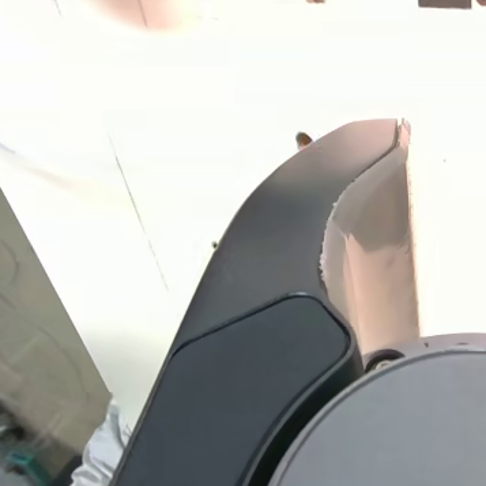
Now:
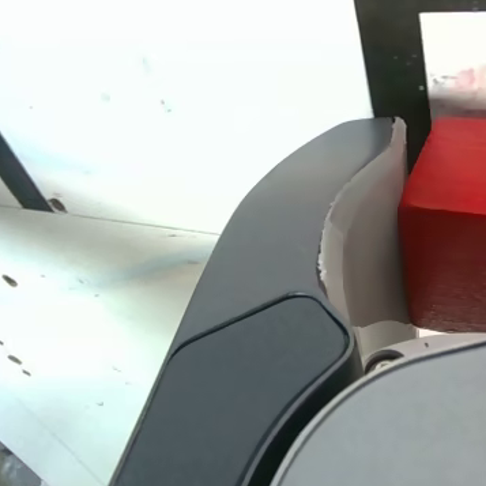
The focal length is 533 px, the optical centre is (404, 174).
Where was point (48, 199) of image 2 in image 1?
out of view
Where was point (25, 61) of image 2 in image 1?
out of view
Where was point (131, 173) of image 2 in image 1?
out of view
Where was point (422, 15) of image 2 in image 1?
out of view
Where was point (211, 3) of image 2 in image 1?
out of view
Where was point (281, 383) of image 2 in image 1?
on the gripper
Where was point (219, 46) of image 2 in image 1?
out of view
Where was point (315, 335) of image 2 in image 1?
on the gripper
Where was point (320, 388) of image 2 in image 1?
on the gripper
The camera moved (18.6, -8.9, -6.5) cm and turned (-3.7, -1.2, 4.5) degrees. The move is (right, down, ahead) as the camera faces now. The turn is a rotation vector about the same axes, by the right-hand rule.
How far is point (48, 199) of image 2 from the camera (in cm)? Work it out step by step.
Same point in image 1: out of view, so can't triangulate
Depth ≈ 24.1 cm
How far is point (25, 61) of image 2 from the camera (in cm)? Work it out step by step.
Same point in image 1: out of view, so can't triangulate
Depth ≈ 19.1 cm
